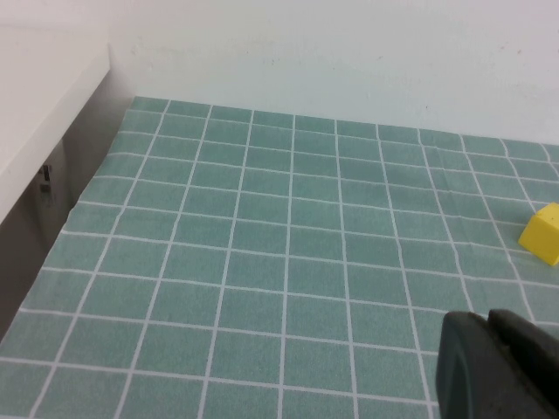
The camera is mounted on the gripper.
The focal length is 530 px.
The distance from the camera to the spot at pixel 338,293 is 41.7 cm.
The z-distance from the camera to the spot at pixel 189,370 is 34.9 cm.
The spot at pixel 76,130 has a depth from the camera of 66.6 cm.
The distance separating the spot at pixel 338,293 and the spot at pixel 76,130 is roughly 42.4 cm.
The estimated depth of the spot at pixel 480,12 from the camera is 55.9 cm.
